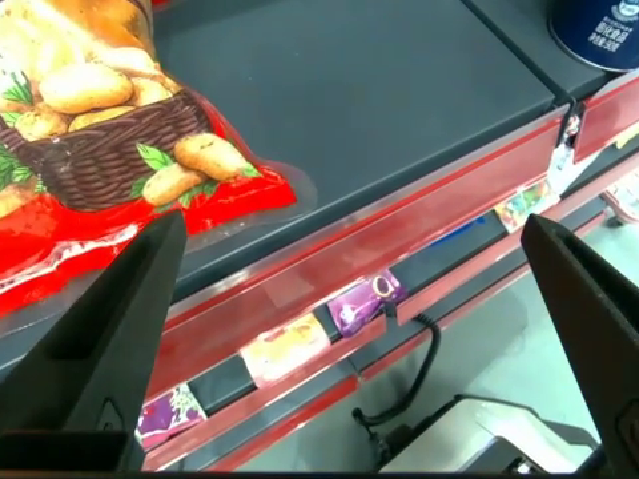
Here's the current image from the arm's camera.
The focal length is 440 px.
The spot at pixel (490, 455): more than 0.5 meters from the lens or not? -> Yes.
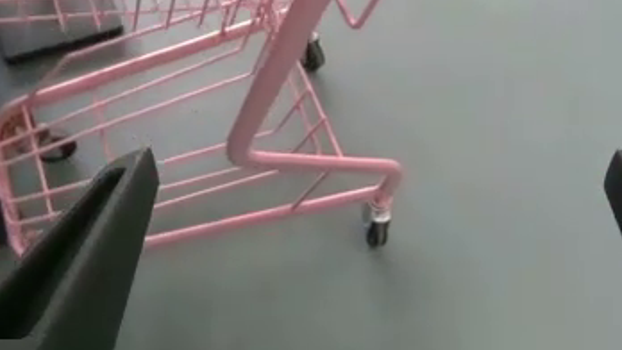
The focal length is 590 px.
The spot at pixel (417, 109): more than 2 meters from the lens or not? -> No.
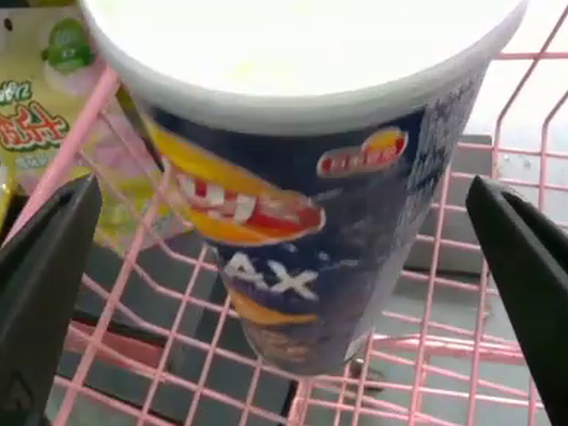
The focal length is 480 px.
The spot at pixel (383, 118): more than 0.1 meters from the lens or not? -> No.
